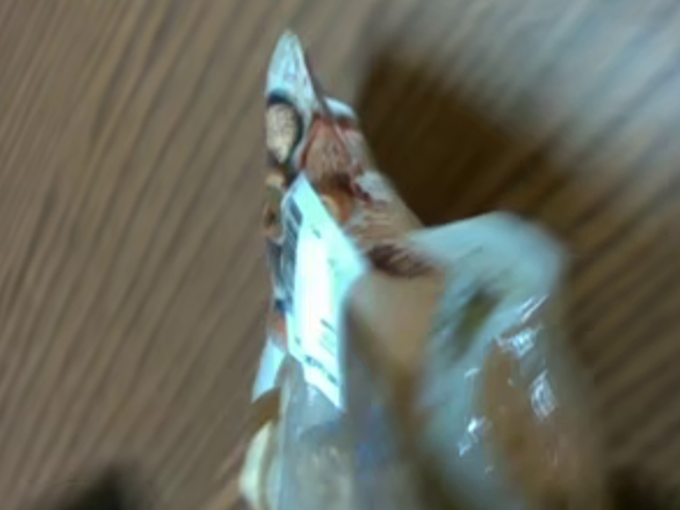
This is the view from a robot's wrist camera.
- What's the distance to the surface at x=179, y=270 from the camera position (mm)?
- Roughly 260mm.
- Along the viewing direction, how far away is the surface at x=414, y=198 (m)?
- That's 0.208m.
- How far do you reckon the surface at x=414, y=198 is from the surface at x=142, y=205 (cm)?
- Somewhere around 10.5cm.
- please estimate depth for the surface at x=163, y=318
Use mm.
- Maybe 268mm.
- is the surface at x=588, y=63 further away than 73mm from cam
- Yes.
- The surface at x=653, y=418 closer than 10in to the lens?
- Yes.
